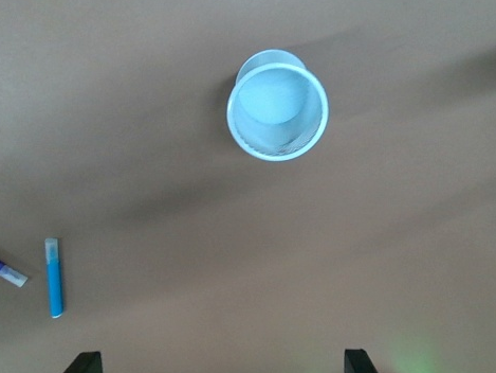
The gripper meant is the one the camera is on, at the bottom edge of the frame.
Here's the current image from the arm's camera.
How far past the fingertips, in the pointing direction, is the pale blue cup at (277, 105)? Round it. 30 cm
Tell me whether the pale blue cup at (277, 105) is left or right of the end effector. Right
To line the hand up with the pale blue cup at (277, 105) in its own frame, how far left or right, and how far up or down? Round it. 4 cm to the right / 14 cm up
